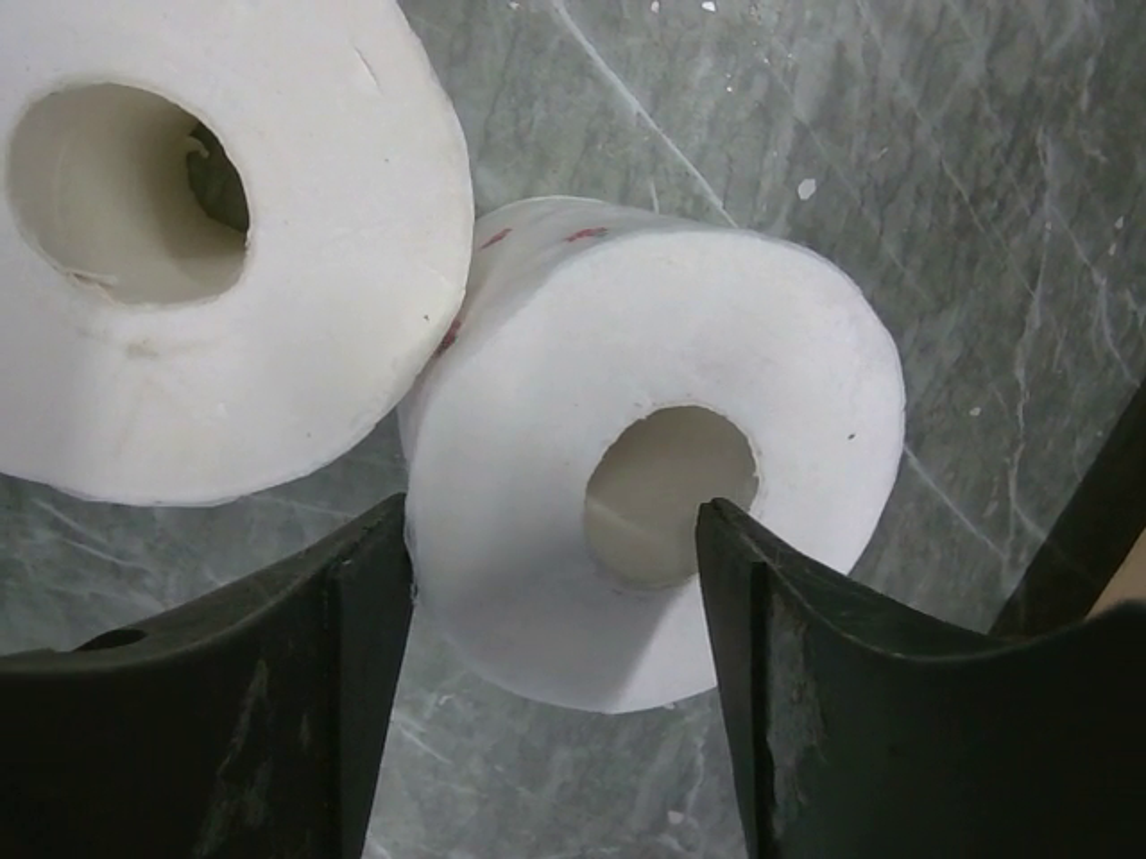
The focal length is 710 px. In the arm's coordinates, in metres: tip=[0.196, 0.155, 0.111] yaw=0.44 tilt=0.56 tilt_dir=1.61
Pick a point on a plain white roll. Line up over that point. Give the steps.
Plain white roll: at (233, 358)
Where the gripper would land: (571, 503)
Error right in the image ~ -0.062 m
Error up in the image ~ 0.036 m
Image right, in the arm's axes = (cos(yaw), sin(yaw)) = (cos(0.44), sin(0.44)) = (0.905, 0.426)
Image up, in the arm's axes = (-sin(yaw), cos(yaw)) = (-0.426, 0.905)
Move = error right * image right + error up * image up = -0.062 * (0.905, 0.426) + 0.036 * (-0.426, 0.905) = (-0.071, 0.006) m
Goal = tip + move = (0.196, 0.155) + (-0.071, 0.006) = (0.125, 0.161) m
Distance to move = sqrt((-0.071)**2 + 0.006**2) = 0.071 m
Already lined up (within 0.02 m)? 0.071 >= 0.02, so no
